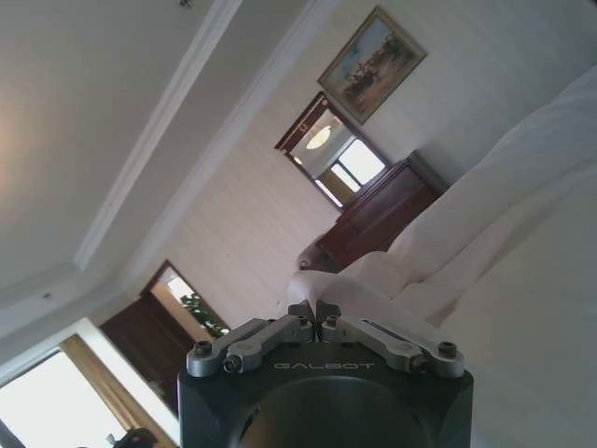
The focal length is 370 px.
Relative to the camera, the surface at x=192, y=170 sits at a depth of four hundred sixteen centimetres.
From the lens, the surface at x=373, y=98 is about three hundred twenty-eight centimetres away.
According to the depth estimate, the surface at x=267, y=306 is four hundred forty-three centimetres from the camera.
